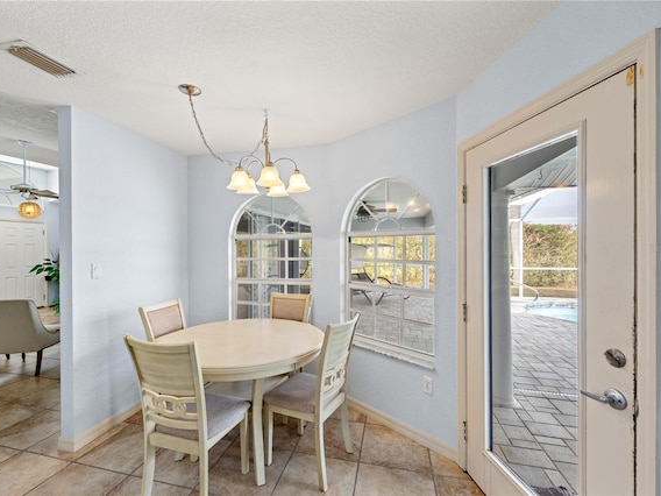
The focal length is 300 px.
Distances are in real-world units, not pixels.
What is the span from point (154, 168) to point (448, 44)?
2744mm

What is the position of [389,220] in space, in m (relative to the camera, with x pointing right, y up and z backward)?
(0.52, 0.24, -2.74)

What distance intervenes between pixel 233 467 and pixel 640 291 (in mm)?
2315

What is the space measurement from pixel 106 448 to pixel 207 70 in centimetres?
270

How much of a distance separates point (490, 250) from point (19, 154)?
5.09 m

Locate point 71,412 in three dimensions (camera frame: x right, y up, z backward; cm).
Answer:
(-189, -120, -212)

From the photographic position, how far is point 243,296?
349 cm

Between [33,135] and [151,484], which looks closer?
[151,484]

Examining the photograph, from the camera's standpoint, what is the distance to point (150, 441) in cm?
160

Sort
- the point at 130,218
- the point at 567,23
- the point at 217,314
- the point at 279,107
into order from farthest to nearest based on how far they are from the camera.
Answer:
the point at 217,314 → the point at 130,218 → the point at 279,107 → the point at 567,23

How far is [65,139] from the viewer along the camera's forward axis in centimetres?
216

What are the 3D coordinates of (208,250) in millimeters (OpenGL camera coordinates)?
(-1391, -34, -3378)

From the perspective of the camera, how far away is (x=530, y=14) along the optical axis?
140 cm

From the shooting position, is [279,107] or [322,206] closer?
[279,107]

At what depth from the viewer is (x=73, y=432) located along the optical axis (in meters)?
2.10

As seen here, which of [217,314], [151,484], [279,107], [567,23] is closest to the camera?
[567,23]

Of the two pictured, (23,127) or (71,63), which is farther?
(23,127)

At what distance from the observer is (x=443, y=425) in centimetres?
215

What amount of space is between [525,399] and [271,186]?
1.87 metres

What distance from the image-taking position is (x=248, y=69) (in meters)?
1.74

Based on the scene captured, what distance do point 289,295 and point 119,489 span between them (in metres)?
1.77

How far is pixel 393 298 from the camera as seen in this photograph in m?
2.65

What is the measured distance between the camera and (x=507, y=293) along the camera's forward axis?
1.72 meters
